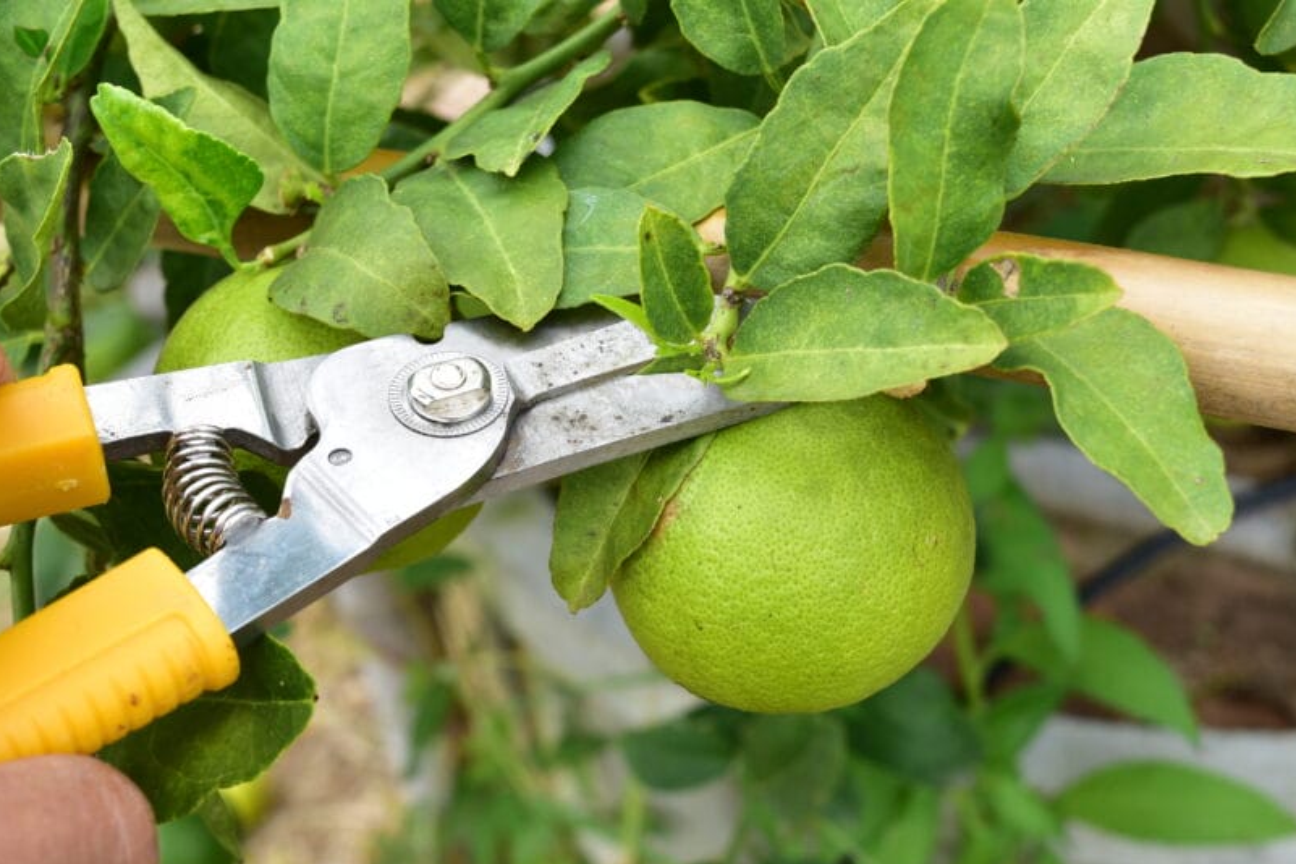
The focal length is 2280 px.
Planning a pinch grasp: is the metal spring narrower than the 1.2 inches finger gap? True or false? True.
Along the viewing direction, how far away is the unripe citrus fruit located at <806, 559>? 15.7 inches.
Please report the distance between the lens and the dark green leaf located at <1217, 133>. 14.9 inches.
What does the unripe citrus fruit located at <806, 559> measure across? 2.5 inches.
